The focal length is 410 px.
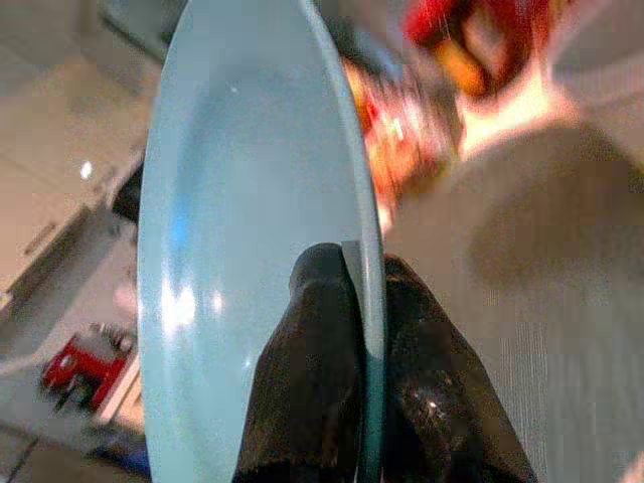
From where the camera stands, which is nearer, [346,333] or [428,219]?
[346,333]

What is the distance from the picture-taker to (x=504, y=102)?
14.52 inches

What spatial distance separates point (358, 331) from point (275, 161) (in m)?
0.080

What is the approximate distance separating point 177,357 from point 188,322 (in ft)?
0.058

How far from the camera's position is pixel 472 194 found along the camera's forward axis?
35.0 centimetres

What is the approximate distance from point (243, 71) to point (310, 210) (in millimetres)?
58

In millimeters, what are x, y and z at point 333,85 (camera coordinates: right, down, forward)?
(2, -27, 74)

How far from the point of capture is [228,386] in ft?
0.551

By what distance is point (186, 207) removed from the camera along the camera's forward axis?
0.194m

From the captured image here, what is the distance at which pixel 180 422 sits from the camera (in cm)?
18.2

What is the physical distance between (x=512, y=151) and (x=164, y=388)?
308 mm

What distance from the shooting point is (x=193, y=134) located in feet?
0.582

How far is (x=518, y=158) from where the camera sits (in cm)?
32.6

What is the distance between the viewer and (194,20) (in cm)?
14.5

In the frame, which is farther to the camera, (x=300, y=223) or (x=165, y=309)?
(x=165, y=309)

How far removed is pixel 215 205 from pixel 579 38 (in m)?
0.256

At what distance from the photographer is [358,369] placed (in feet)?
0.200

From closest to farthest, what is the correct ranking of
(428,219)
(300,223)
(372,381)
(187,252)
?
(372,381)
(300,223)
(187,252)
(428,219)

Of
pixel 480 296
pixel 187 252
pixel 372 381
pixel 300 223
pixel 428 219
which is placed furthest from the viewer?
pixel 428 219

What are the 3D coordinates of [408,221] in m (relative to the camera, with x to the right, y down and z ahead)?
(0.085, -0.014, 0.398)

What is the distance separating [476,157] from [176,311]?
0.296 m

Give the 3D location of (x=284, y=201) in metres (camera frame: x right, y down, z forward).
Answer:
(-0.012, -0.011, 0.129)

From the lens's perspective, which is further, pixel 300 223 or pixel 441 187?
pixel 441 187
